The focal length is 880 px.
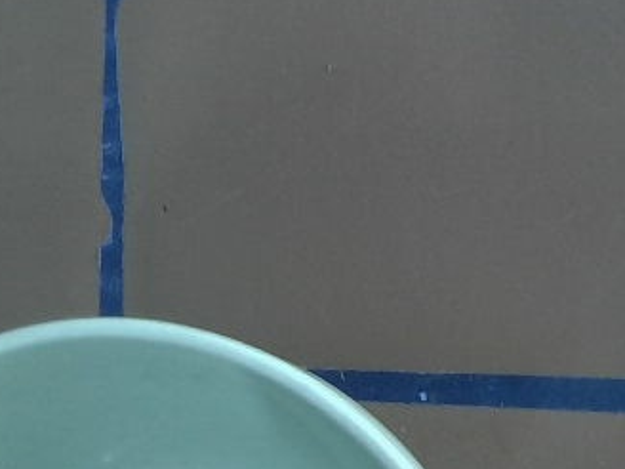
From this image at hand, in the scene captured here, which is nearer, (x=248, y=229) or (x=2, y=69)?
(x=248, y=229)

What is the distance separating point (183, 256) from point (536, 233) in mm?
119

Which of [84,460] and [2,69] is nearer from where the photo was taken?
[84,460]

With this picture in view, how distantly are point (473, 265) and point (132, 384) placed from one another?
113 millimetres

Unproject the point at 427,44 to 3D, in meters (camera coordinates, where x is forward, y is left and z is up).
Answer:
(0.269, -0.035, 0.059)

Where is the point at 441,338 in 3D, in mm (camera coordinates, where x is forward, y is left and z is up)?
(265, -39, -32)

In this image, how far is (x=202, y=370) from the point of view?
189 mm

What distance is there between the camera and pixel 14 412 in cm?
19.0

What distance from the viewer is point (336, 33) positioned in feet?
0.926

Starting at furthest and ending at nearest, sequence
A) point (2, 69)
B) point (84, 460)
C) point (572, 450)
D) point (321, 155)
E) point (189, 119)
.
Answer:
1. point (2, 69)
2. point (189, 119)
3. point (321, 155)
4. point (572, 450)
5. point (84, 460)

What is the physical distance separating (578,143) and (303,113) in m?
0.089

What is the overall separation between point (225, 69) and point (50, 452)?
0.148m

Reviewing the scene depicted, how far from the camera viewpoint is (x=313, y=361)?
0.282m

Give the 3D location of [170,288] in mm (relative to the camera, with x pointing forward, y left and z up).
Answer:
(305, 47, -18)

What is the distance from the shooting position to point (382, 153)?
0.901ft

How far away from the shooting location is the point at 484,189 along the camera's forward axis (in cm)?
26.0

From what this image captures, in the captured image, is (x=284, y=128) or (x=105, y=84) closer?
(x=284, y=128)

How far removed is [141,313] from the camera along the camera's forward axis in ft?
1.017

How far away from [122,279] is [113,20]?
0.296 feet

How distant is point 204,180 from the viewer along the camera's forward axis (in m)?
0.301

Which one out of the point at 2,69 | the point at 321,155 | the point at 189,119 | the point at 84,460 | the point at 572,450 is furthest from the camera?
the point at 2,69

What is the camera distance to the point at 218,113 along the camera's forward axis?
11.80 inches

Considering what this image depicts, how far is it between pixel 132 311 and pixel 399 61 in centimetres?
12.5
